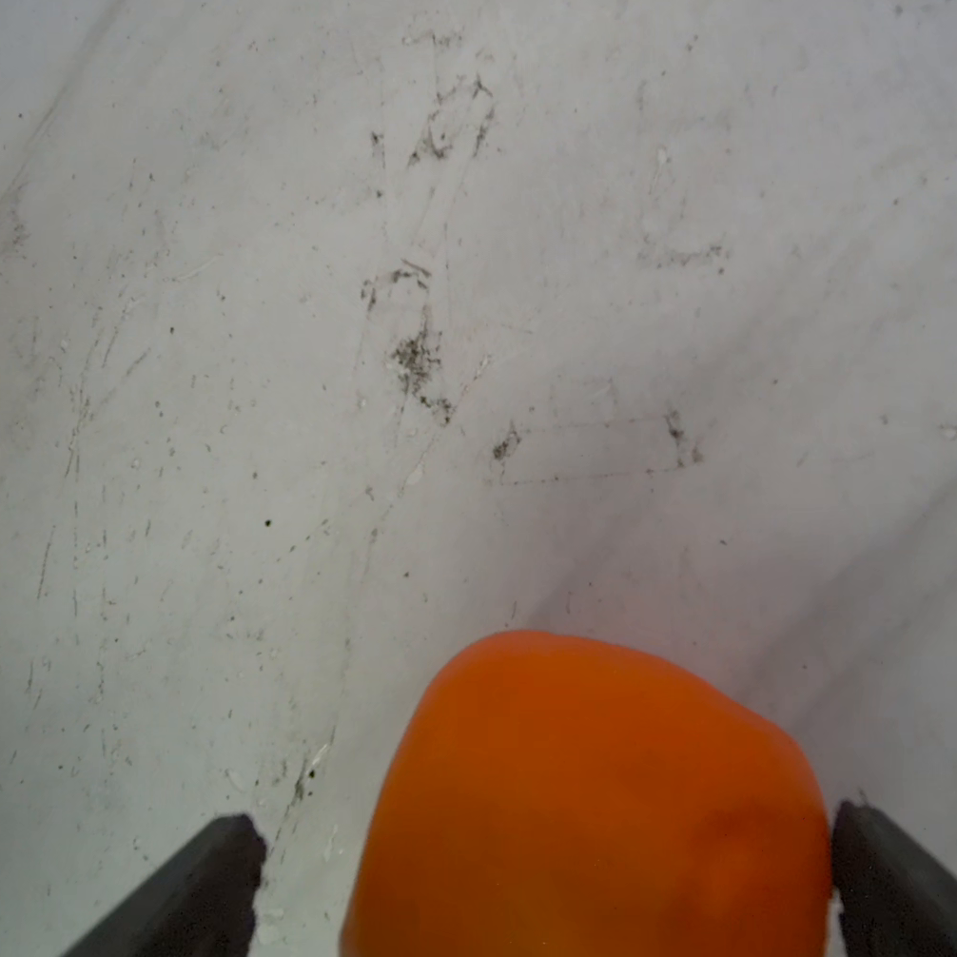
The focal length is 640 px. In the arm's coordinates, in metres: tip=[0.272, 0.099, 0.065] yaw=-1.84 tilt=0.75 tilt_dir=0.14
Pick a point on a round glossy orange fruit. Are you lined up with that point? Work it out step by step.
Round glossy orange fruit: at (585, 854)
Spot straight below the gripper: (531, 842)
Error right in the picture ≈ 0.012 m
Error up in the picture ≈ 0.003 m
Picture right, in the arm's axes = (cos(yaw), sin(yaw)) = (cos(-1.84), sin(-1.84)) = (-0.266, -0.964)
Picture up, in the arm's axes = (-sin(yaw), cos(yaw)) = (0.964, -0.266)
Move = error right × picture right + error up × picture up = 0.012 × (-0.266, -0.964) + 0.003 × (0.964, -0.266) = (0.000, -0.012) m
New position = tip + move = (0.272, 0.099) + (0.000, -0.012) = (0.272, 0.087) m
Distance to move = √(0.000² + (-0.012)²) = 0.012 m
Lined up (within 0.02 m)? 0.012 < 0.02, so yes
